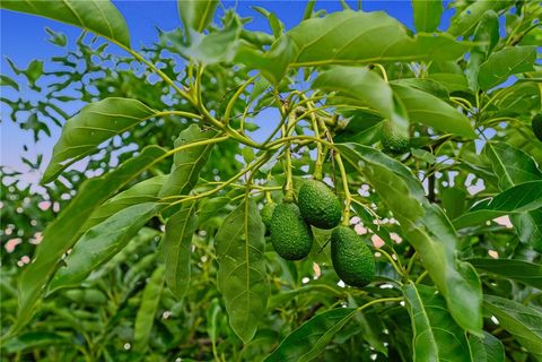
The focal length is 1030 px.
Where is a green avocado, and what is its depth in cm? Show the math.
Position in the image: (351, 257)
Endpoints: (337, 227), (364, 285)
Apparent size = √((364 − 337)² + (285 − 227)²) = 64 px
Actual size ≈ 8.2 cm
Depth = focal length × actual size ÷ apparent size = 1030 × 8.2 ÷ 64 = 132.0 cm
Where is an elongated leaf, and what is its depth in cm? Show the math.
Position in the image: (349, 44)
Endpoints: (238, 51), (464, 44)
Apparent size = √((464 − 238)² + (51 − 44)²) = 226 px
Actual size ≈ 24.0 cm
Depth = focal length × actual size ÷ apparent size = 1030 × 24.0 ÷ 226 = 109.4 cm
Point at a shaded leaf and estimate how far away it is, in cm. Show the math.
Position in the image: (72, 225)
Endpoints: (14, 327), (149, 146)
Apparent size = √((149 − 14)² + (327 − 146)²) = 226 px
Actual size ≈ 25.4 cm
Depth = focal length × actual size ÷ apparent size = 1030 × 25.4 ÷ 226 = 115.8 cm
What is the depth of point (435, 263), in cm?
110.1
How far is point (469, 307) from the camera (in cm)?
112.5
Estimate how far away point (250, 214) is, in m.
1.459
